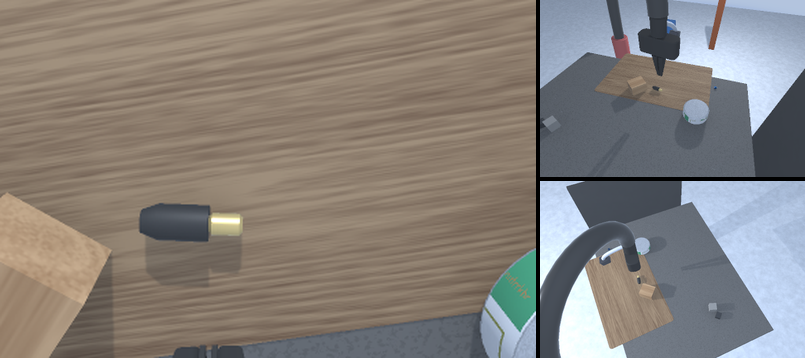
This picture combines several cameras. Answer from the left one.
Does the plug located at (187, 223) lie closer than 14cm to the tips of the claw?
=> yes
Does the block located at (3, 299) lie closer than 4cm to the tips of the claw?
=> no
